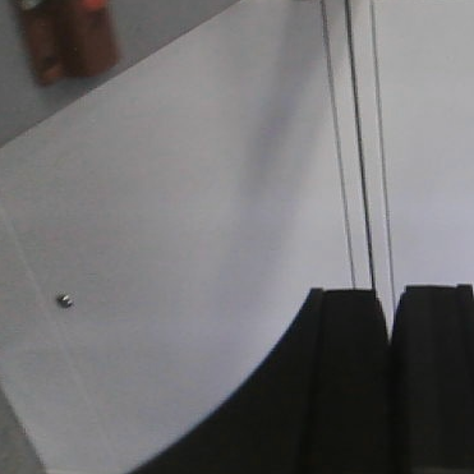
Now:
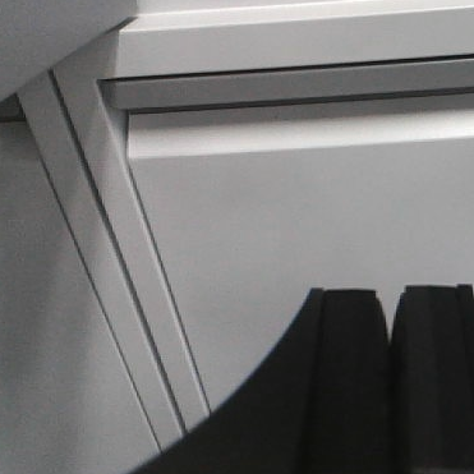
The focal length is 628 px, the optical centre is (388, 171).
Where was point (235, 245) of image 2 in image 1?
[427, 65]
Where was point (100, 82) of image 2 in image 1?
out of view
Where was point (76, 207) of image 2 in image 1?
[335, 33]
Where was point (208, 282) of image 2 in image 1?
[406, 92]
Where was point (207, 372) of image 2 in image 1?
[393, 162]
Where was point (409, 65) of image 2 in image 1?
out of view
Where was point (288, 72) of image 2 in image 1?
out of view
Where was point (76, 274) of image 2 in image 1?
[325, 81]
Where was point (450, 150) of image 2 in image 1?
out of view
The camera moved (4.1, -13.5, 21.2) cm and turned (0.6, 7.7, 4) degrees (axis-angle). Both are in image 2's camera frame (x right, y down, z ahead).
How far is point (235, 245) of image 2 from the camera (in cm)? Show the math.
Same point in image 1: (427, 65)
Lens distortion: small
Without the rotation = (427, 65) rotated by (-0.6, -7.7, -4) degrees = (335, 72)
Shift in y = 72 - 245 = -173 px
Pixels from centre = 72 - 171 = -99 px
Depth = (focal length * move down - pixels from centre * move ahead) / shift = (628 * (-13.5) - (-99) * 21.2) / (-173) = (-8478 - (-2098.8)) / (-173) = -6379.2 / (-173) = 36.9 cm
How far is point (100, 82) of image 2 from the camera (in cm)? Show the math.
Same point in image 1: out of view, so can't triangulate
Depth: about 31.5 cm
